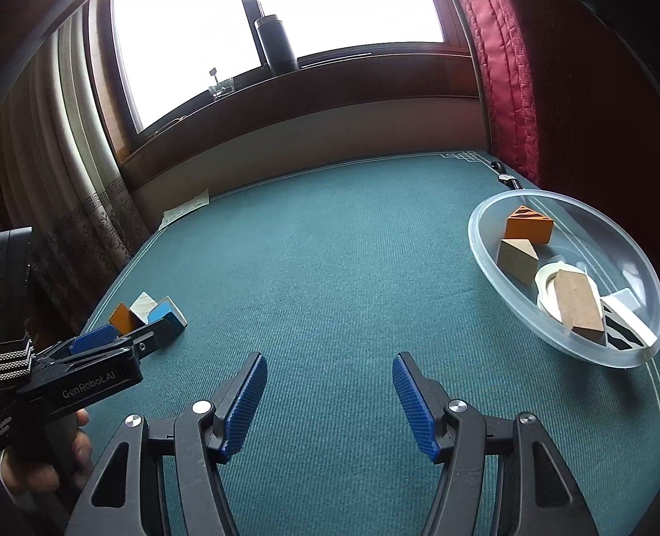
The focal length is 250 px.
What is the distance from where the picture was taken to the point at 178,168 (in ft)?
1.81

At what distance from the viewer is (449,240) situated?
23.3 cm

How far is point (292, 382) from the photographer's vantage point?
164 mm

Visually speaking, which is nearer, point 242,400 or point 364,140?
point 242,400

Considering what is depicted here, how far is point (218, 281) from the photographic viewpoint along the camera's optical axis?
0.28 metres

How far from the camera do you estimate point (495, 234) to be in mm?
209

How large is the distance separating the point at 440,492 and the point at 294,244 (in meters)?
0.28

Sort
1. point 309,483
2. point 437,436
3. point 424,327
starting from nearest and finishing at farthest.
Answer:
point 437,436
point 309,483
point 424,327

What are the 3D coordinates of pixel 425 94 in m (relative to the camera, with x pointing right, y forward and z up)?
(0.207, 0.406, 0.430)

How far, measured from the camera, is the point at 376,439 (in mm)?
125

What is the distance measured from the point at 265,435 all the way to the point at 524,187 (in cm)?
44.0

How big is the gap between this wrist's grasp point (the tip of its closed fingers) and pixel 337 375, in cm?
3.7

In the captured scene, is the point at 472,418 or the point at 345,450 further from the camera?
the point at 345,450

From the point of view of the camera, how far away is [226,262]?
0.30m

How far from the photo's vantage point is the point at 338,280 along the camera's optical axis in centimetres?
22.7

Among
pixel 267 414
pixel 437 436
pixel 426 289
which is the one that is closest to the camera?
pixel 437 436

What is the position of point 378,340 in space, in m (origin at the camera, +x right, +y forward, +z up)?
(0.033, 0.173, -0.035)

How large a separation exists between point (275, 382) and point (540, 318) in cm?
17.7

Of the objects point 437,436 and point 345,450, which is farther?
point 345,450

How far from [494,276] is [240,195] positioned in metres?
0.50

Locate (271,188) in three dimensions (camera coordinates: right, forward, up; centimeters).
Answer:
(-11.8, 46.5, 20.2)

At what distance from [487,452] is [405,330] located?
0.380 ft

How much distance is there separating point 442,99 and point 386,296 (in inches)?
20.36

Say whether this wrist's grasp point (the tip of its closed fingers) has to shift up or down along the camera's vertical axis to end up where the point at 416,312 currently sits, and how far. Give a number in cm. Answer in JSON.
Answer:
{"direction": "up", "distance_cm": 2.1}

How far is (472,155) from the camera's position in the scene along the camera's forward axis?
40.6cm

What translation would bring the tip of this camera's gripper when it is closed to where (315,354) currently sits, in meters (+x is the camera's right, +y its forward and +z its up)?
(-0.013, 0.048, -0.009)

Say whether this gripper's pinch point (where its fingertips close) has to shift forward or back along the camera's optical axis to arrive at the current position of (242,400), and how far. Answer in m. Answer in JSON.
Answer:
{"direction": "back", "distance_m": 0.046}
